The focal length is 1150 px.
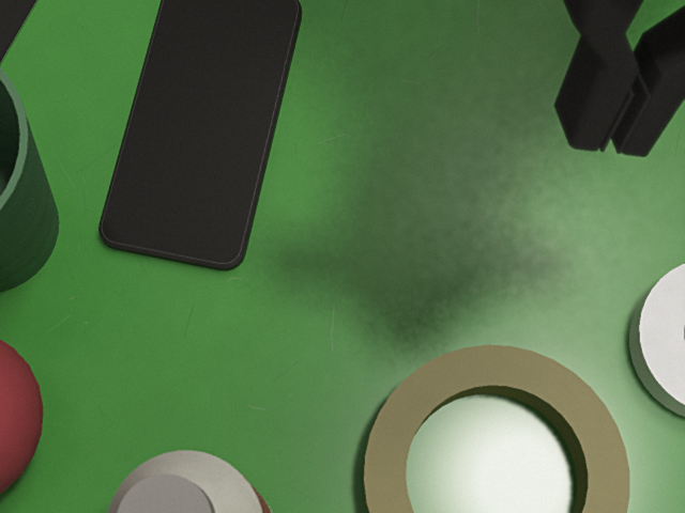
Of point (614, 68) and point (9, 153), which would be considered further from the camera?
point (9, 153)

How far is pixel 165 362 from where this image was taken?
1.693 feet

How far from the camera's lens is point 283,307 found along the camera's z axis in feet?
1.72

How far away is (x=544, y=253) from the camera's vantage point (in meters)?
0.53

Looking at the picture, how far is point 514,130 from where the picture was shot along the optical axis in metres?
0.55

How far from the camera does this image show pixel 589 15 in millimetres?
266

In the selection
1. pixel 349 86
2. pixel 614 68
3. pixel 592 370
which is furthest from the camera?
pixel 349 86

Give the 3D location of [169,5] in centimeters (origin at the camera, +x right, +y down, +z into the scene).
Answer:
(-8.4, -12.2, 55.6)

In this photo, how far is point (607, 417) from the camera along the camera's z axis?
485 millimetres

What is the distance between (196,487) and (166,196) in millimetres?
201

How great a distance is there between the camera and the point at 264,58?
0.55 meters

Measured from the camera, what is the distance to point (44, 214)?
0.49 m

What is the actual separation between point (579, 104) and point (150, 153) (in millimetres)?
284

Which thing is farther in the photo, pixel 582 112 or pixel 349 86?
pixel 349 86

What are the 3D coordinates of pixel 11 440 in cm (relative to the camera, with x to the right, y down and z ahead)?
(-13.1, 7.3, 45.4)

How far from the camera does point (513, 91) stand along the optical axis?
552 millimetres

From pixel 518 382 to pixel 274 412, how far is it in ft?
0.36

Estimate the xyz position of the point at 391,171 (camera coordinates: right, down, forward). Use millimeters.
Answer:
(23, -40, 541)

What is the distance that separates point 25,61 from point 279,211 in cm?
14.6

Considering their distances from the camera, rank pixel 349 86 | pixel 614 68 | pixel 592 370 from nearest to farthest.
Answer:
pixel 614 68, pixel 592 370, pixel 349 86

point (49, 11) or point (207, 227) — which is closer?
point (207, 227)

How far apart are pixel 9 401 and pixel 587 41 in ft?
0.93

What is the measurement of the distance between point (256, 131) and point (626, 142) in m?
0.27
